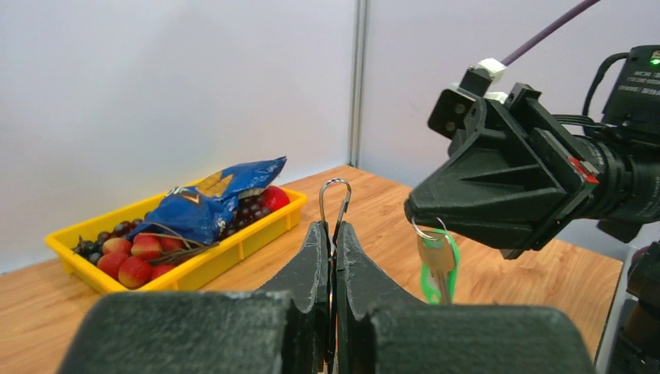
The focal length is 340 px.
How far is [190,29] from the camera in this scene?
0.645m

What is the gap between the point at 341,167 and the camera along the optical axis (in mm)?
1035

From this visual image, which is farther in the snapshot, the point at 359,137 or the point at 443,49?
the point at 359,137

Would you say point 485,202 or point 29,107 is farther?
point 29,107

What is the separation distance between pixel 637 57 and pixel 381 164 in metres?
0.828

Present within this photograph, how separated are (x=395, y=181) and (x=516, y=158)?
0.816 metres

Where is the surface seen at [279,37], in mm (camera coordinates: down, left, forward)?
(-359, 134, 789)

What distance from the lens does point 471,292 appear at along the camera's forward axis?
0.529 meters

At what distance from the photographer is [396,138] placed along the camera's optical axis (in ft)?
3.223

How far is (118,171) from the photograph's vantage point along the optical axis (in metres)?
0.629

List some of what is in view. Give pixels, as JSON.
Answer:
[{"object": "keyring", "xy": [335, 195]}, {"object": "green-tagged key", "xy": [434, 258]}]

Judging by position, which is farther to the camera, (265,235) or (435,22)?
(435,22)

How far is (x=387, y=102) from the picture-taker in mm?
971

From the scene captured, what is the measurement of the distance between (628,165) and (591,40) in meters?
0.558

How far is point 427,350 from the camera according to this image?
3.1cm

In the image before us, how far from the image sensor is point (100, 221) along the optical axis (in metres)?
0.578

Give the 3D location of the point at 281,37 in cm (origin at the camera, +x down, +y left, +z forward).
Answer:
(-36.2, 13.0, 79.3)

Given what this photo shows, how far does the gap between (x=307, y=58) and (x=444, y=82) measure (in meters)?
0.356
